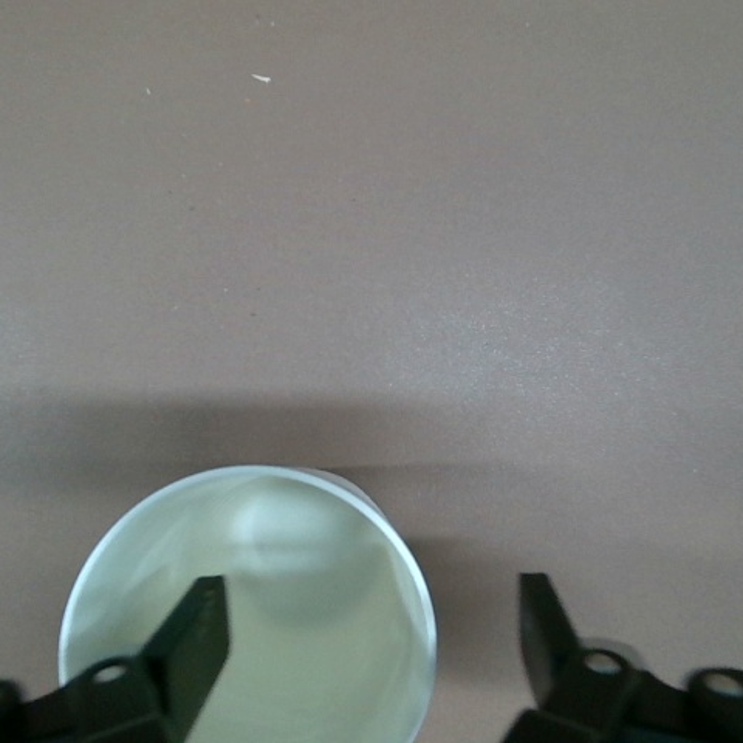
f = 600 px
Query: Where is the white IKEA cup relative to my fingertips, in my own frame?
Result: Left by 0.5 inches / down by 1.1 inches / forward by 0.5 inches
